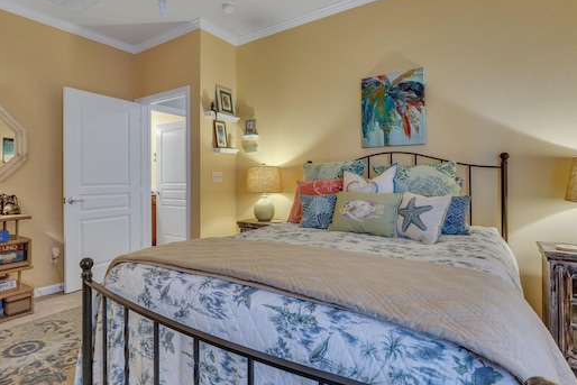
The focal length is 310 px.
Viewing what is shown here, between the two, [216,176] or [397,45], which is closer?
[397,45]

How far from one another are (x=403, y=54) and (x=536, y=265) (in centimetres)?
185

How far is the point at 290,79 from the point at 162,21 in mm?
1467

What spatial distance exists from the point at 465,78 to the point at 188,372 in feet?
8.65

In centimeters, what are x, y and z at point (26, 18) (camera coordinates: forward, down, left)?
(276, -167, 251)

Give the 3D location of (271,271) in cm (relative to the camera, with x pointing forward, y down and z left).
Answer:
(111, 27, 6)

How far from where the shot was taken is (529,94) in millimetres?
2272

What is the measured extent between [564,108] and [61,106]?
4298 mm

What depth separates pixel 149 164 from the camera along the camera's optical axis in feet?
12.1

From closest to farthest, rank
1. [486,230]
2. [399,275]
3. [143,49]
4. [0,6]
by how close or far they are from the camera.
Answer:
[399,275]
[486,230]
[0,6]
[143,49]

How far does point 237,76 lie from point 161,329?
10.0 ft

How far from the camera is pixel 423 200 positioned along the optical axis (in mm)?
1971

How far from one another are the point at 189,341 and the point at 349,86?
252 cm

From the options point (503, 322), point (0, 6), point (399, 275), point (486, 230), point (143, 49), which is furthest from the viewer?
point (143, 49)

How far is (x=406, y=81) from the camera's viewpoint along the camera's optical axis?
8.66 ft

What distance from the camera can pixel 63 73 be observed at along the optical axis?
3.07 metres

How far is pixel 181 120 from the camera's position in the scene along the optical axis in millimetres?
4892

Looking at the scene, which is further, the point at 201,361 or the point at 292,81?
the point at 292,81

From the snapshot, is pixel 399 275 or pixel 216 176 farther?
pixel 216 176

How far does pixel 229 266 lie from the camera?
3.80 feet

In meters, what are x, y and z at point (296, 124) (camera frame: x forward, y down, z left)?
(3.23, -0.71, -0.08)

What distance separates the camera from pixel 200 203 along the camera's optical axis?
3.18 metres

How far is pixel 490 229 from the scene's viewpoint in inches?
87.4
